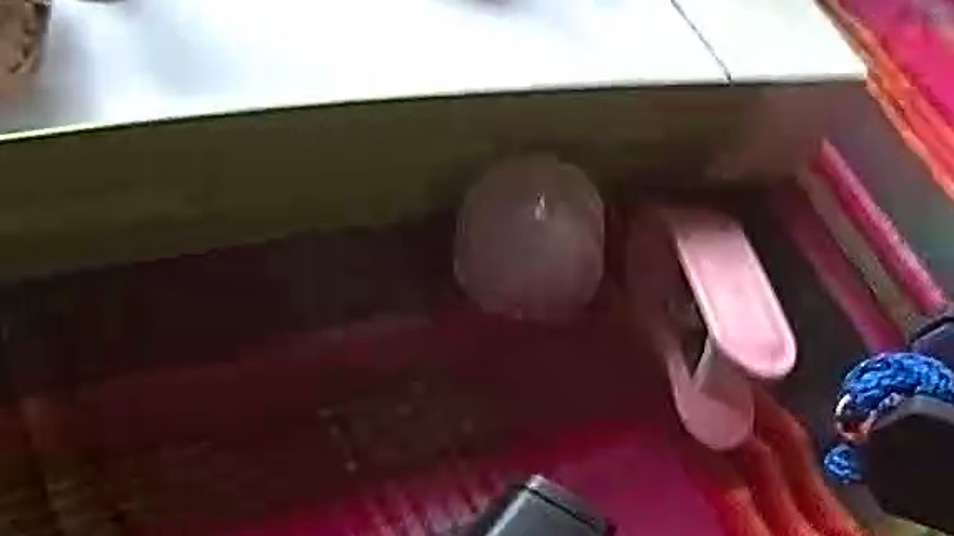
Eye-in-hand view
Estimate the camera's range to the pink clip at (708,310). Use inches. 6.9 in.
